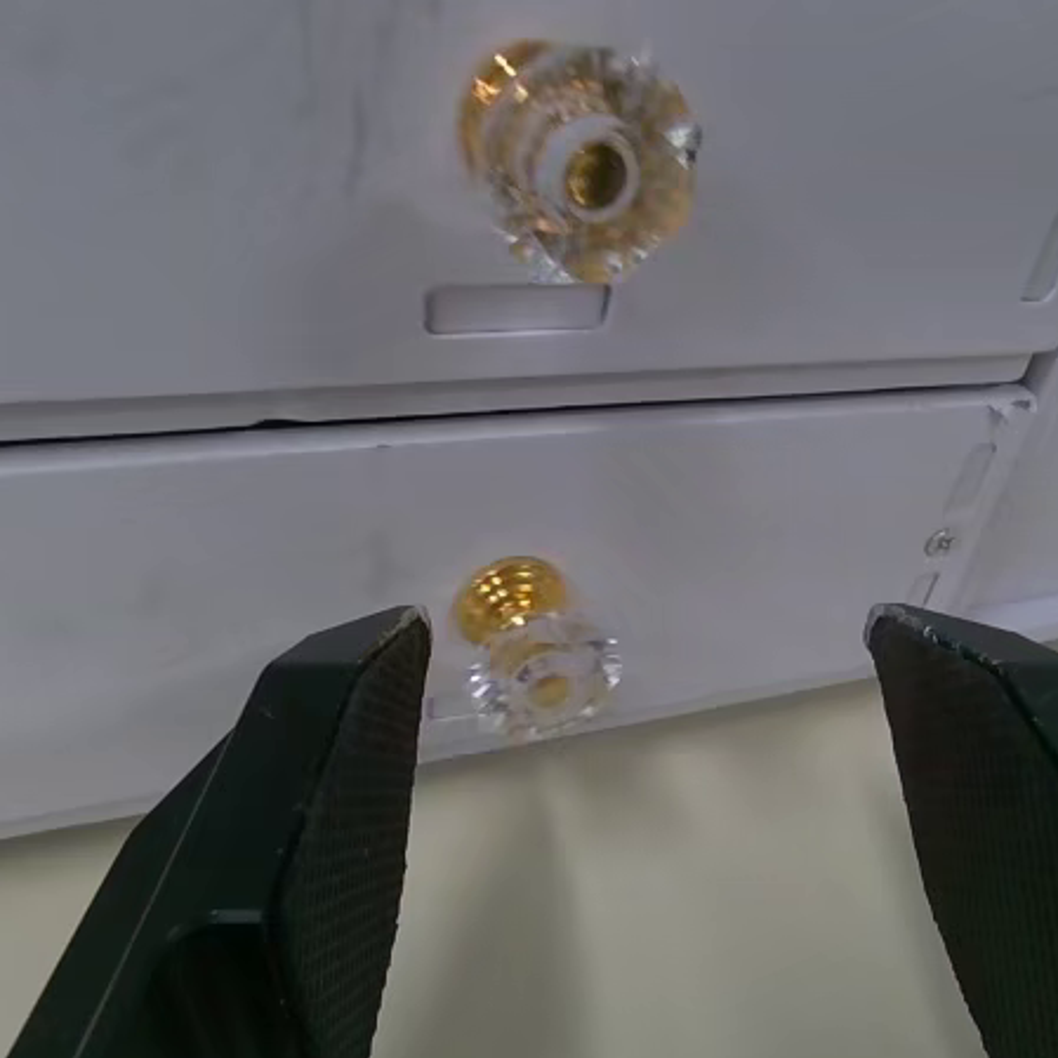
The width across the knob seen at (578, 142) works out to 2.2 centimeters.
